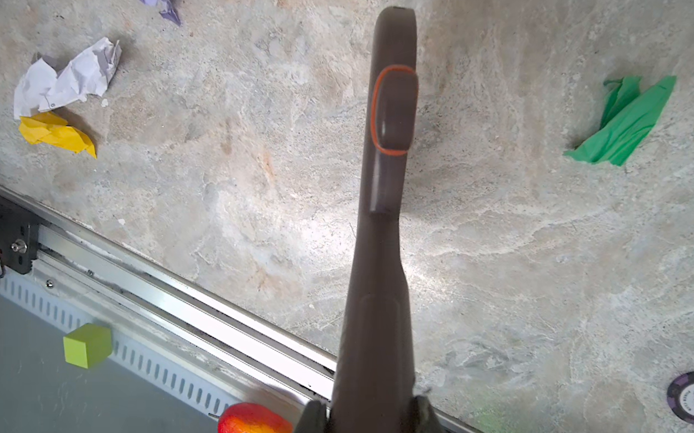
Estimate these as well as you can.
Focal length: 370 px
So how far is the surface at <180, 241> from the surface at <589, 427>?
Options: 0.715 m | 0.394 m
=> 0.394 m
Camera distance of the surface at <589, 427>?
Options: 0.191 m | 0.298 m
=> 0.298 m
For this image, determine the depth of the surface at <180, 241>.
Options: 0.176 m | 0.378 m
=> 0.378 m
Give me the range from the camera to the surface at <33, 378>.
Options: 0.121 m | 0.242 m | 0.969 m | 0.484 m
=> 0.484 m
